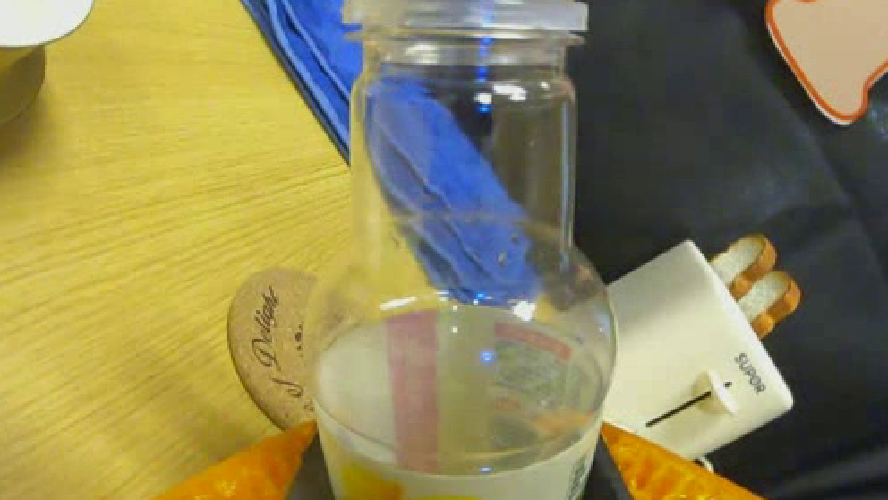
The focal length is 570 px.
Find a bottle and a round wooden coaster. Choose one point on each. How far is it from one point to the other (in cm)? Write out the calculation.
Bottle: at (461, 328), depth: about 9.2 cm
Round wooden coaster: at (271, 301), depth: about 22.7 cm
Gap in the image plane: about 8.9 cm
Depth gap = 22.7 - 9.2 = 13.5 cm
Straight-line distance = sqrt(gap in the image plane^2 + depth gap^2) = sqrt(8.9^2 + 13.5^2) = 16.2 cm
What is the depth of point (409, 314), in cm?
9.3
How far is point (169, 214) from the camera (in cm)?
22.0
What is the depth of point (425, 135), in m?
0.090
